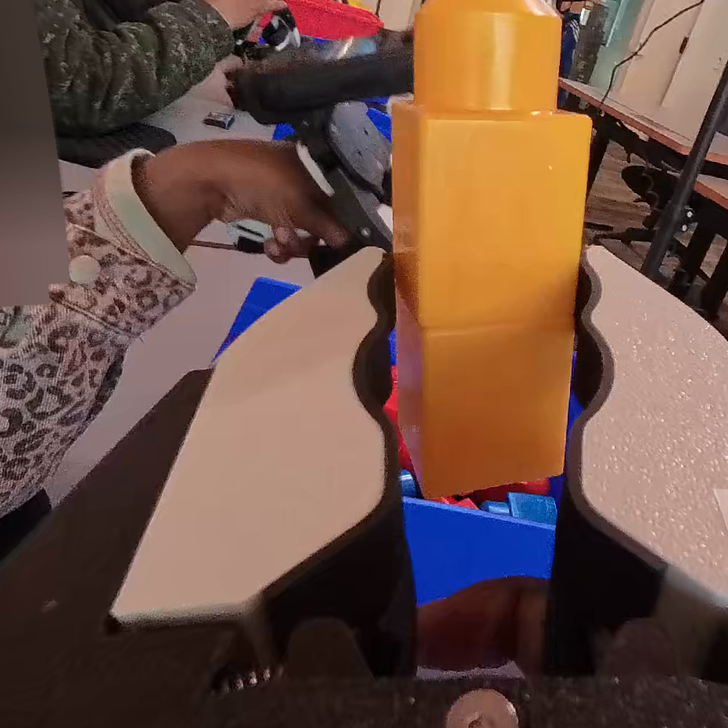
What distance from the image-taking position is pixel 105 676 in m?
0.07

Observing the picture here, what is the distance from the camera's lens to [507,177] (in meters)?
0.10

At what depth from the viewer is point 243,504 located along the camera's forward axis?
7.9 centimetres

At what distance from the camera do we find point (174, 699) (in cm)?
6.3

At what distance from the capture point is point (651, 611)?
0.214 feet

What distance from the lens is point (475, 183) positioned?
0.346 ft

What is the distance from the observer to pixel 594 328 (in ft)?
0.32

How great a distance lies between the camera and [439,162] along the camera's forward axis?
10.4cm
